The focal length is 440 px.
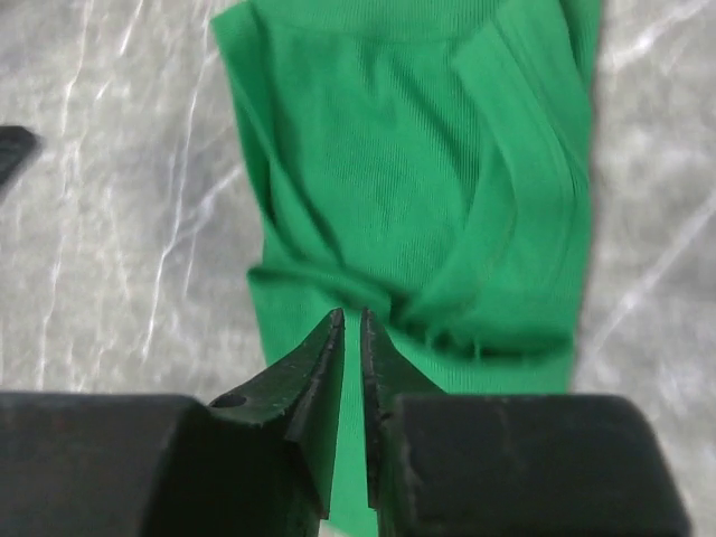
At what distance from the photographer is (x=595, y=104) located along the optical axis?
7.68 inches

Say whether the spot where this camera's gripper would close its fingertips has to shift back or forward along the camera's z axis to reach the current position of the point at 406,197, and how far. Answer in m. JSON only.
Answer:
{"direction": "forward", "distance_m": 0.088}

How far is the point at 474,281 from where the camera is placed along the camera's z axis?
8.90 inches

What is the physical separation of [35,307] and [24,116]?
0.191 m

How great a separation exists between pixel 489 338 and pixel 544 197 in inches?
3.02

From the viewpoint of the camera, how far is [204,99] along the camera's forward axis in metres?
0.293

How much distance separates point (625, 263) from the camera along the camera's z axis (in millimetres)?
204

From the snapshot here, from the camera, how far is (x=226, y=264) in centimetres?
31.7

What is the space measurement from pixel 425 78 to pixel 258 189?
116 mm

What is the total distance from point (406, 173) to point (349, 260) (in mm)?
61

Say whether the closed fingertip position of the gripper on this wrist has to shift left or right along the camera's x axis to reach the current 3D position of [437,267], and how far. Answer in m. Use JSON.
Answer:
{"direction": "right", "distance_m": 0.044}

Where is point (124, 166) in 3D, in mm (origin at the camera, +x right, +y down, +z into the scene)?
(-190, -79, 343)

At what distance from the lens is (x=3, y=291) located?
18.64 inches

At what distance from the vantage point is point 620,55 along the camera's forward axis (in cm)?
18.7

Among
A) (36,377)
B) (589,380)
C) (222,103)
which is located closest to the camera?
(589,380)

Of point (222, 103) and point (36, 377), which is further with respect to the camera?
point (36, 377)

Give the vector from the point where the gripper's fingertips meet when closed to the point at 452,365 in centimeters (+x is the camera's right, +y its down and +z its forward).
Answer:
(5.0, 3.4, 8.3)

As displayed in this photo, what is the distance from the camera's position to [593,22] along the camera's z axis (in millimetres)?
185

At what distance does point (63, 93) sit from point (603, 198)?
406 millimetres

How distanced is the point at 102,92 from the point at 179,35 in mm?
93

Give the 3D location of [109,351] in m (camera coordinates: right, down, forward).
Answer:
(-0.242, 0.080, 0.409)

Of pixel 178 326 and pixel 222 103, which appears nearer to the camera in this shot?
pixel 222 103

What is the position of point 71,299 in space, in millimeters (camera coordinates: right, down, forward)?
(-284, 31, 418)

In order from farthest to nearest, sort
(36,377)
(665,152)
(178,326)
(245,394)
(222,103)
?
1. (36,377)
2. (178,326)
3. (222,103)
4. (665,152)
5. (245,394)

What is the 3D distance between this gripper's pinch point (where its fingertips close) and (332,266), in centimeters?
11.5

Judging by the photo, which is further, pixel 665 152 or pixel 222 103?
pixel 222 103

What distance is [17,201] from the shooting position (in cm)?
42.3
